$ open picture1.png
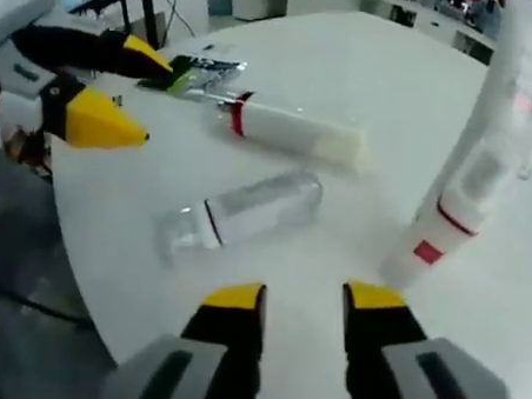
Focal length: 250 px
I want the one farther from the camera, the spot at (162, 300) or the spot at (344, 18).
spot at (344, 18)

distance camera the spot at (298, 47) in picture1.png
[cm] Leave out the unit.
41.9

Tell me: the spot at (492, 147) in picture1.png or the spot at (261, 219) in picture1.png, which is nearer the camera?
spot at (492, 147) in picture1.png

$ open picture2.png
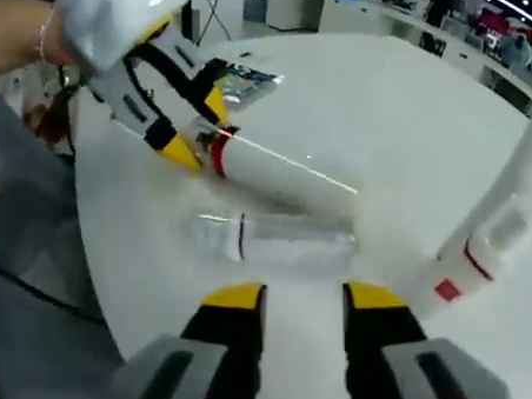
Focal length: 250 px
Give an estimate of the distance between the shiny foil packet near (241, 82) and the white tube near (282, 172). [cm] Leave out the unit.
23.1

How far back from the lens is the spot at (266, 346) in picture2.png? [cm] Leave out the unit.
14.1

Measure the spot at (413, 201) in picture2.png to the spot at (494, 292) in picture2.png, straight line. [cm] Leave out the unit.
13.7

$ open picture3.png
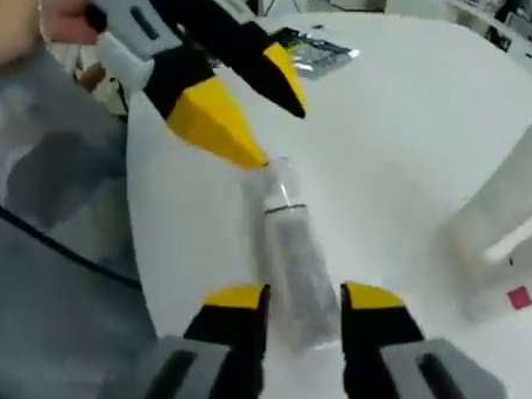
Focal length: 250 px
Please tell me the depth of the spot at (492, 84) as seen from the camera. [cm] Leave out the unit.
28.8

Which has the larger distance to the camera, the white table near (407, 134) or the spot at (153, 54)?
white table near (407, 134)

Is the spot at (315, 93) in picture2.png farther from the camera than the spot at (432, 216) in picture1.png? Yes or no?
yes

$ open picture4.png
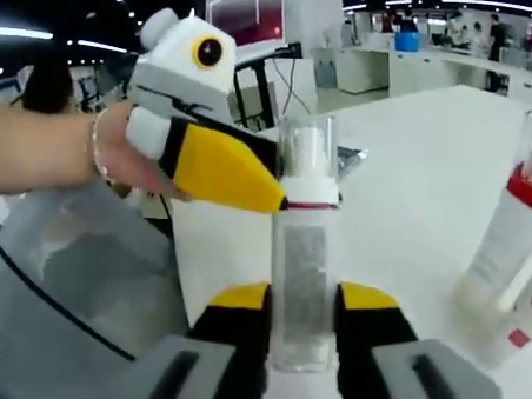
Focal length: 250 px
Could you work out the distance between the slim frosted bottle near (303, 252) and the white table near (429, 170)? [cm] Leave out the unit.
32.7

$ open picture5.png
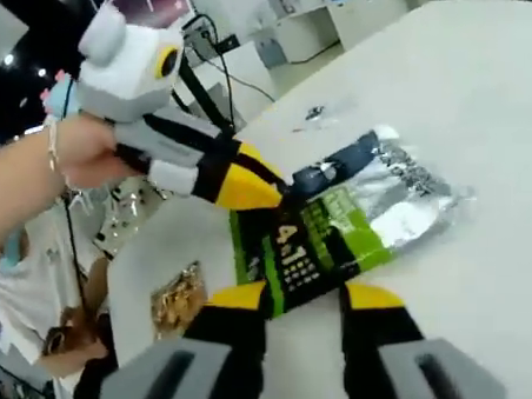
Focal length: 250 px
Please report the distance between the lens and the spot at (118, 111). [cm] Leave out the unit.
13.3

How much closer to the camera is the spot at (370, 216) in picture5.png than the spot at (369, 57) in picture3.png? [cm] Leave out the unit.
16.7

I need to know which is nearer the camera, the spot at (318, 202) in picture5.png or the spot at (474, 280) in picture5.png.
spot at (474, 280) in picture5.png

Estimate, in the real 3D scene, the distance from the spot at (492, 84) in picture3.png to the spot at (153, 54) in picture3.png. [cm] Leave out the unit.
55.6

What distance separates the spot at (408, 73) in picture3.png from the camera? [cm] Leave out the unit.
28.1

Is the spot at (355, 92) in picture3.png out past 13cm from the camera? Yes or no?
yes

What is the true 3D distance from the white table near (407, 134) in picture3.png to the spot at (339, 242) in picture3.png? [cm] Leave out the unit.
13.9

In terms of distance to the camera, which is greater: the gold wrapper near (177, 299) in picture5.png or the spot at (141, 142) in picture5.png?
gold wrapper near (177, 299) in picture5.png

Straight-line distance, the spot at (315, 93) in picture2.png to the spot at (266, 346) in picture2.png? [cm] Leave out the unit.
34.0

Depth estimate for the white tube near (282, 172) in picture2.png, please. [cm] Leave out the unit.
19.0

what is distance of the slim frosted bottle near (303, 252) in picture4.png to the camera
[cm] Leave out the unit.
10.3

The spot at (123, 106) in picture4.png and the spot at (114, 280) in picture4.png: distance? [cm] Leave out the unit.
17.5

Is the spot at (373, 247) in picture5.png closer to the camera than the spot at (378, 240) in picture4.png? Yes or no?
yes

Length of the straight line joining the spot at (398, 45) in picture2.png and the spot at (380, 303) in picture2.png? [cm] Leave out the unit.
95.3

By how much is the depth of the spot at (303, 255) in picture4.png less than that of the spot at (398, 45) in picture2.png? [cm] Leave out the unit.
57.7

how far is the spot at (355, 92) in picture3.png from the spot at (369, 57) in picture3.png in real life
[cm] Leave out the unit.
12.2

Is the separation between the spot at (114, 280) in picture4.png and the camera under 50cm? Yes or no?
yes

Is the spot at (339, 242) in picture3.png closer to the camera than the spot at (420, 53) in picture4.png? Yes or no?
yes

